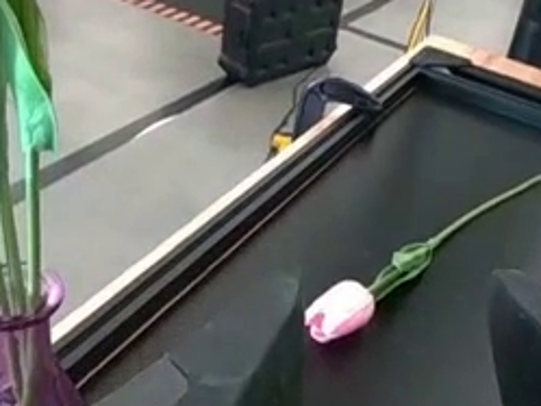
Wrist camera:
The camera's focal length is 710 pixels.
**Question:** how far away is the surface at 111,233 from the surface at 350,103
Give it in m.
**Answer:** Estimated: 1.268 m.

**Question:** Can you tell if the surface at 350,103 is more than 0.4 m away from the camera? Return a boolean.
**Answer:** True

**Question:** Compared with the surface at 533,237, is the surface at 33,33 farther from the camera? Return a boolean.
**Answer:** False

